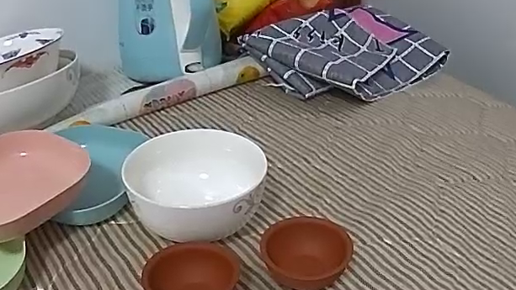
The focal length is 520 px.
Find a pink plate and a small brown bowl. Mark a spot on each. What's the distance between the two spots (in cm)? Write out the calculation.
Pink plate: at (20, 178), depth ~ 46.1 cm
Small brown bowl: at (188, 281), depth ~ 38.6 cm
Difference in the image plane ~ 18.7 cm
Depth difference = 46.1 - 38.6 = 7.5 cm
Total distance = sqrt(difference in the image plane**2 + depth difference**2) = sqrt(18.7**2 + 7.5**2) = 20.1 cm
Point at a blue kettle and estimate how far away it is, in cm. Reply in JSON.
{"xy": [170, 27], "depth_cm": 64.4}
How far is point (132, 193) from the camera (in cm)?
39.7
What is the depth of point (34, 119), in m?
0.552
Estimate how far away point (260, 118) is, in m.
0.617
